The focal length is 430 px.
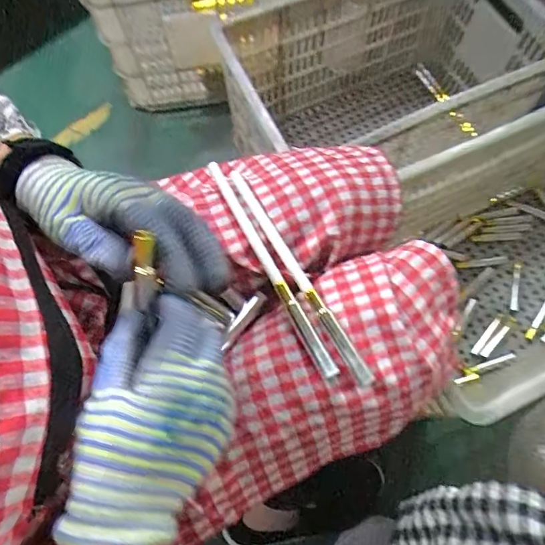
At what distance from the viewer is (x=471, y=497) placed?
1.169ft

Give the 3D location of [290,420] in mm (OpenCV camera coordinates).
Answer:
(14, 119, 343)

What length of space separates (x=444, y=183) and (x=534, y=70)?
0.652 ft

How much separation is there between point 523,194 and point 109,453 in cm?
81.2

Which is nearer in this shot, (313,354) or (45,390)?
(45,390)

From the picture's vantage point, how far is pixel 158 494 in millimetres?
224

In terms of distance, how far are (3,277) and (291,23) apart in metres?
0.624

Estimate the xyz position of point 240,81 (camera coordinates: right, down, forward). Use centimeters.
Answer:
(-4.7, -28.1, 62.6)

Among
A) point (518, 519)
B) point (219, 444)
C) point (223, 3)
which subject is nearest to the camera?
point (219, 444)

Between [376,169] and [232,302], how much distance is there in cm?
19.9

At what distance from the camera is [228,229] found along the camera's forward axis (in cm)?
38.4

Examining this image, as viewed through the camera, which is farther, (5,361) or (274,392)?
(274,392)

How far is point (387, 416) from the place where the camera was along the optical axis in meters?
0.371

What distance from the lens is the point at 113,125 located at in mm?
922

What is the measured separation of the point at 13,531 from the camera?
21.7 cm

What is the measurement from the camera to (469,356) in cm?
70.5

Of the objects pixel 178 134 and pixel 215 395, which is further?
pixel 178 134

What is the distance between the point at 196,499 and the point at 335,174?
30.5 cm

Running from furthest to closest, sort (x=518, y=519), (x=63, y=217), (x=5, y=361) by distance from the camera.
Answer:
(x=518, y=519)
(x=63, y=217)
(x=5, y=361)

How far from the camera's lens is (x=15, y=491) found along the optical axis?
0.693 feet

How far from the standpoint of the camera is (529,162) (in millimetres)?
690

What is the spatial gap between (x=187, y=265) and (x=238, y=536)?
492 millimetres

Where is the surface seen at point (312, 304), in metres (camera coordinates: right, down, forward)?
(0.034, 0.027, 0.360)
